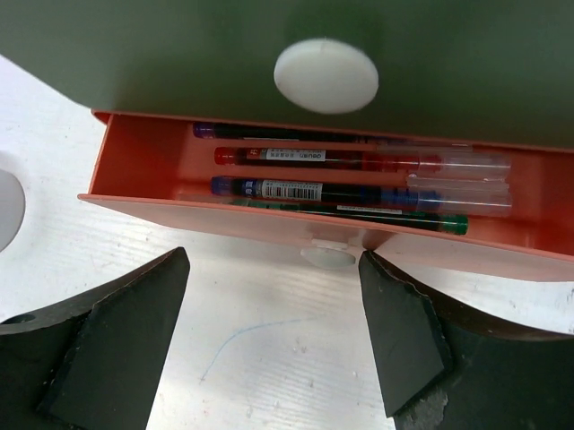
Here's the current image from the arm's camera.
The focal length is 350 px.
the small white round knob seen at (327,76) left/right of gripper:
Right
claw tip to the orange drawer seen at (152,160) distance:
7.5 cm
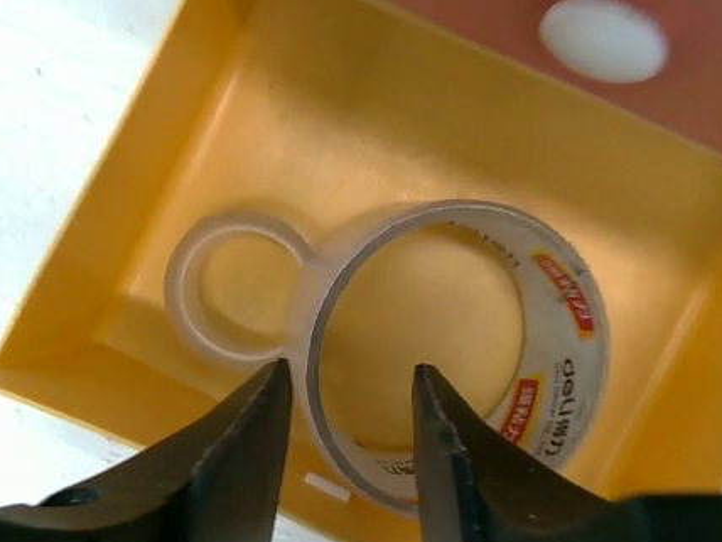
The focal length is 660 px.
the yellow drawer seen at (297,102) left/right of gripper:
Left
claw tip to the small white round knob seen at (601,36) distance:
8.5 cm
